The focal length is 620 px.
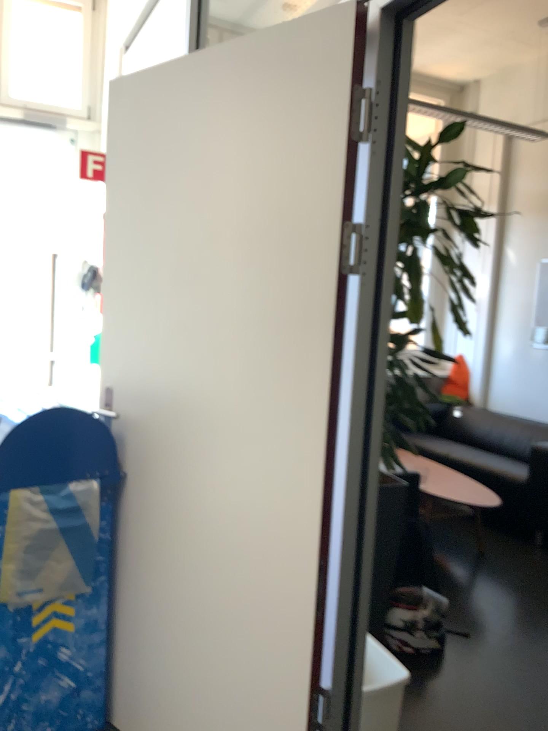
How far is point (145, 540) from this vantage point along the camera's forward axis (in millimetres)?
1891

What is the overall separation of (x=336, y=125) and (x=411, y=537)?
6.37 ft

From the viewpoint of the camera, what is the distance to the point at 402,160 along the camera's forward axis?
2.11 metres

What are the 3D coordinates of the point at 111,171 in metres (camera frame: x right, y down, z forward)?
(-0.52, -0.61, 1.97)

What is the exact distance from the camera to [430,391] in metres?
2.35

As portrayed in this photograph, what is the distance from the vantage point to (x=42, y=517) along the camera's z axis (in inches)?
70.6

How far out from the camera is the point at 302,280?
4.84 feet

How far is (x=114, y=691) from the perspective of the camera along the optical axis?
2008 mm

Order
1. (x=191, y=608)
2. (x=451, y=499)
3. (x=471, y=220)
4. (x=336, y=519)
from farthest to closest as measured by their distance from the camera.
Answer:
(x=451, y=499) > (x=471, y=220) > (x=191, y=608) > (x=336, y=519)

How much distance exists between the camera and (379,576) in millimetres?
2512

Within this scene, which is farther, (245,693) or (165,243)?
(165,243)

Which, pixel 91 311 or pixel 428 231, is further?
pixel 91 311

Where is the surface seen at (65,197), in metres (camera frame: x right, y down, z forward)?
(-1.52, -1.21, 4.48)

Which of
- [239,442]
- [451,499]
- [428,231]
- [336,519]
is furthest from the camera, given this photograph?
[451,499]

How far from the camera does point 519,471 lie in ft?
12.7

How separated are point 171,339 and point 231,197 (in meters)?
0.45

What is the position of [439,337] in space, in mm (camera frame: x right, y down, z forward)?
(634, -102, 2383)

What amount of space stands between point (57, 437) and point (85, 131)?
3.32m

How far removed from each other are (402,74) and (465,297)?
45.0 inches

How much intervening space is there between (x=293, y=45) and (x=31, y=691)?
6.32 feet

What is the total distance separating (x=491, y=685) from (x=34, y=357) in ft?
11.7

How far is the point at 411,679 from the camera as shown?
7.83 ft

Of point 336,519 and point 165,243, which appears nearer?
point 336,519
